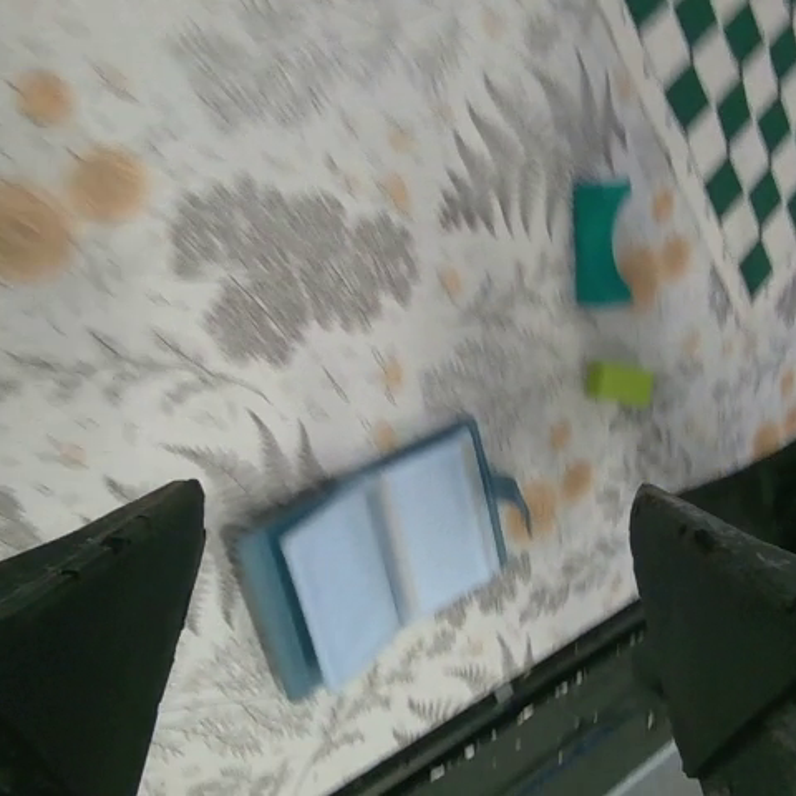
Along the gripper's pointing direction, how far is the fingertip plane from the card holder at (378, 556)? Measure in centimetres. No need to be exact. Return JSON.
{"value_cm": 10}
Depth reading at the teal card at (601, 242)? Measure in centimetres. No need to be exact. Return JSON.
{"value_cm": 44}
Distance the end effector must still advance to draw level with the lime-green card at (621, 383)? Measure in centimetres. No need to be exact. Return JSON.
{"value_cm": 23}
Camera view: the teal card at (601, 242) left or right of the gripper? Return JSON.
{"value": "right"}
sideways move needed to align with the card holder? Measure in centimetres. No need to be exact. Return JSON. Positive means right.
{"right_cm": -2}
